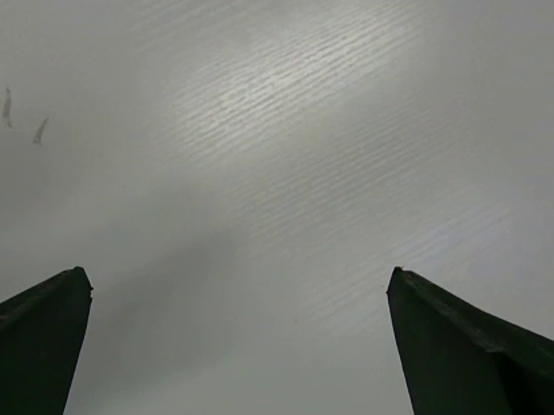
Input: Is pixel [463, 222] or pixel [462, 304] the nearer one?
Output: Pixel [462, 304]
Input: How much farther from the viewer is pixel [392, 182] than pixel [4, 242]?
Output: 2.0 inches
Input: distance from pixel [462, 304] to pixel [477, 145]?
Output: 8.3 inches
